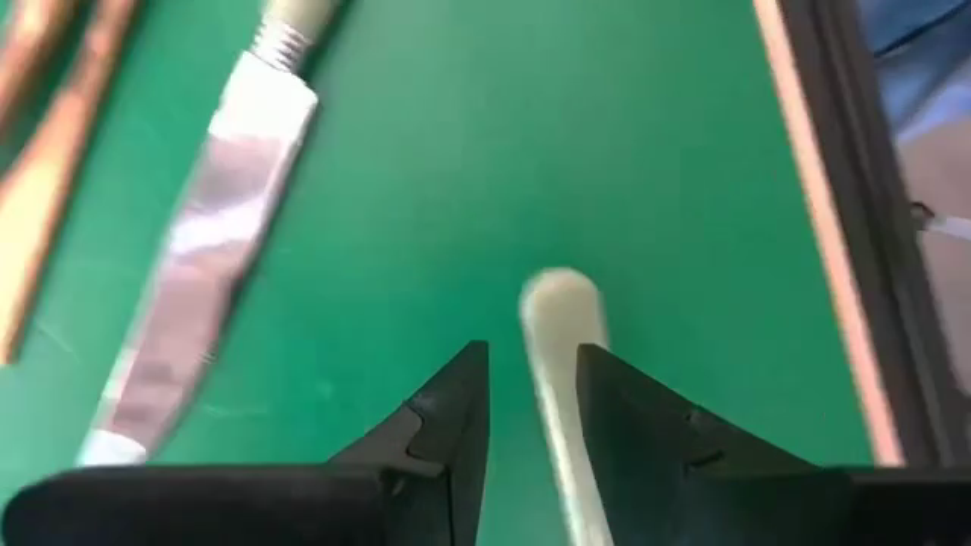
Would you say the silver-bladed knife at [197, 273] is less than 6.1 inches from the gripper's fingertips?
=> yes
my fingertips and the cream handle at [560, 328], less than 1.6 inches apart?
=> yes
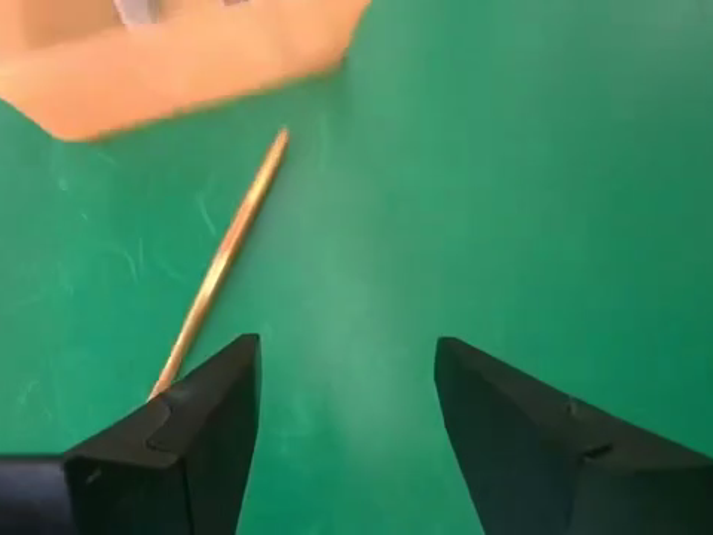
Would you say the orange tray at [146, 67] is less than 10 inches from the gripper's fingertips?
=> yes
